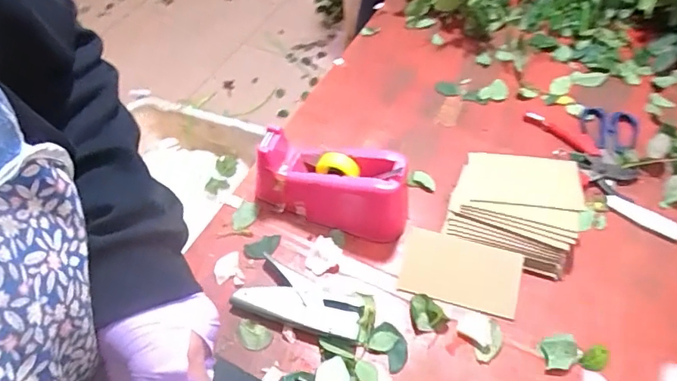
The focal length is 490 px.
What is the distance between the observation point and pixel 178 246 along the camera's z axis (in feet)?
1.228

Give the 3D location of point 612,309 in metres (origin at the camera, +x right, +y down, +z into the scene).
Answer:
(0.323, 0.141, 0.582)

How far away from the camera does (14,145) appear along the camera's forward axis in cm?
24.9

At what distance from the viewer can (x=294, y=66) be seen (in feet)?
6.579

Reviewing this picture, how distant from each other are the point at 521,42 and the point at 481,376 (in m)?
0.599

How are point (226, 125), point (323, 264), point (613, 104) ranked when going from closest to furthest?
point (323, 264)
point (613, 104)
point (226, 125)

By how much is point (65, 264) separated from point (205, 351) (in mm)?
120

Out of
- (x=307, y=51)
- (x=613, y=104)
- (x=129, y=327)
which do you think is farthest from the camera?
(x=307, y=51)

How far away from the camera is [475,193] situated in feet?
2.027

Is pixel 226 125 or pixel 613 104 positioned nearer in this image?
pixel 613 104

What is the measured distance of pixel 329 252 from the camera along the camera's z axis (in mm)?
624

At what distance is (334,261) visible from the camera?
0.621 m

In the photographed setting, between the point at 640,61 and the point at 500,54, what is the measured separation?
9.21 inches

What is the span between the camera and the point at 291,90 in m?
1.994

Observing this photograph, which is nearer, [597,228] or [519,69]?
[597,228]

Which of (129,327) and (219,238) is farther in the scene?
(219,238)

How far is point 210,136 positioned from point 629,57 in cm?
102.7

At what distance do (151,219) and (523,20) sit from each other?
31.60 inches

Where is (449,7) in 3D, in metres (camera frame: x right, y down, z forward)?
(0.193, -0.318, 0.847)

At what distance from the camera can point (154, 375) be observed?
12.93 inches

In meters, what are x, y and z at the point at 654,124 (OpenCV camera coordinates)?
(0.474, -0.100, 0.737)

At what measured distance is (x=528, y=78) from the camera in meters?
0.802

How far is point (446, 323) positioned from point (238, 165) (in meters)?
0.987
